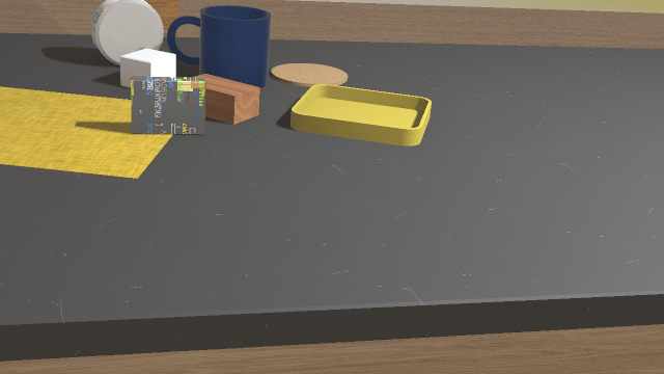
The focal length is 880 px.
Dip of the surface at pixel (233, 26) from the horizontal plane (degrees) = 90°
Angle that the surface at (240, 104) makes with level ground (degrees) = 90°
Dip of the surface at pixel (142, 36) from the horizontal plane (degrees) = 90°
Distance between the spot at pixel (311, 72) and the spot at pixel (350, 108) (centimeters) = 14.9cm
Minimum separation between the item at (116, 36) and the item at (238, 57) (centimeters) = 3.4cm
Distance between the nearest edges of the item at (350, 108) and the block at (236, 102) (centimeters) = 4.0cm
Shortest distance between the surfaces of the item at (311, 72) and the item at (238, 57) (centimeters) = 1.5cm
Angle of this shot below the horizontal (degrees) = 22°
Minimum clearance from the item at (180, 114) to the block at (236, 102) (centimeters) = 3.5cm
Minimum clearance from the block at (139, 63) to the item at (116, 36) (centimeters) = 4.5cm
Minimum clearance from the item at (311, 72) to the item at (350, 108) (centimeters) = 5.1cm
